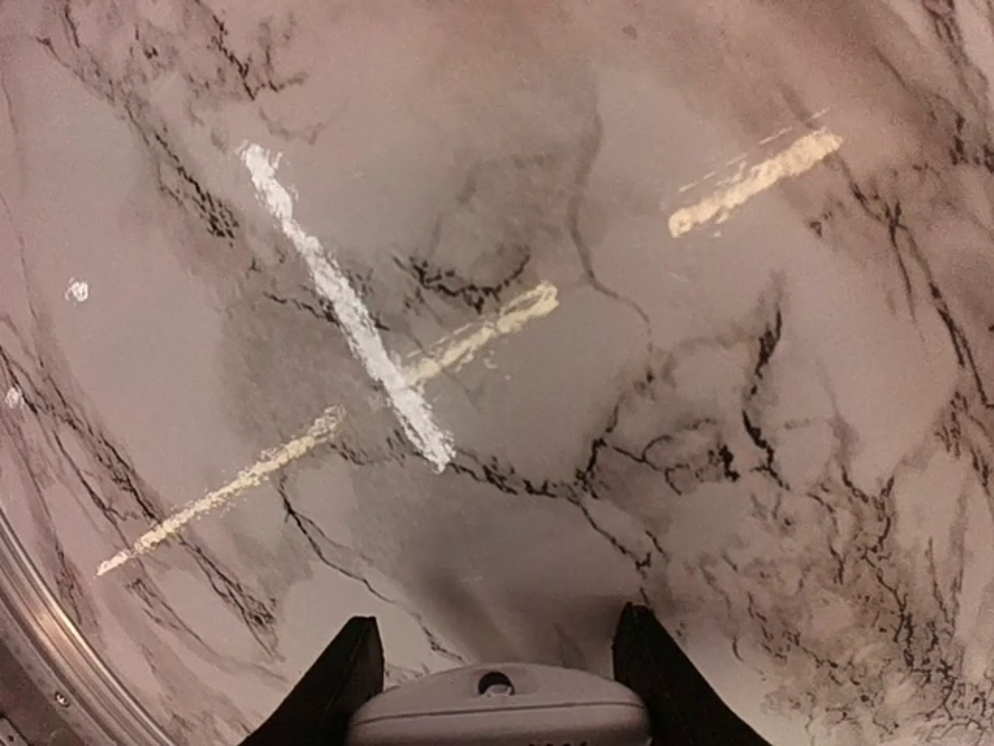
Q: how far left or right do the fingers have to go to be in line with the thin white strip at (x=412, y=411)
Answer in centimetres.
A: Left by 1.5 centimetres
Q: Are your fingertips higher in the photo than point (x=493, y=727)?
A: Yes
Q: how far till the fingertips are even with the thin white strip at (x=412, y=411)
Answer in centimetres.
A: 1.9 centimetres
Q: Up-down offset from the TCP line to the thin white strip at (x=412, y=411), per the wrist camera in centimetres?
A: Up by 4.0 centimetres
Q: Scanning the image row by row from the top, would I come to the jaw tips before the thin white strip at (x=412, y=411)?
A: No
